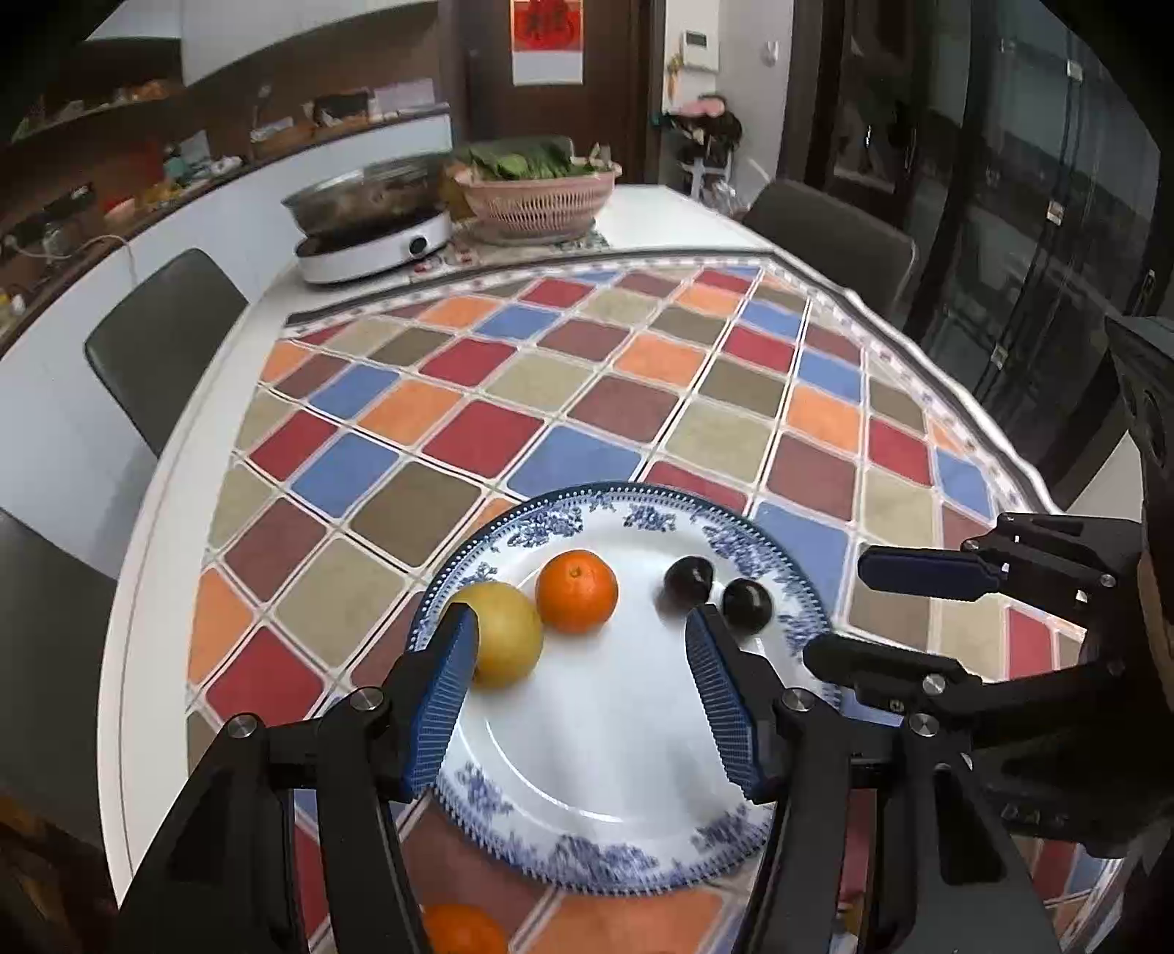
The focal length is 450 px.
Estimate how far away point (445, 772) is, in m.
0.17
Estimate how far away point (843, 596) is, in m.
0.23
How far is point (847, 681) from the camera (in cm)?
11.3
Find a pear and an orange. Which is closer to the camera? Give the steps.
Pear: pixel (506, 635), depth ≈ 18.0 cm
Orange: pixel (577, 590), depth ≈ 20.5 cm
Comparison: 18.0 < 20.5
Closer to the camera: pear
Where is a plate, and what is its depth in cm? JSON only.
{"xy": [588, 800], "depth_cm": 16.6}
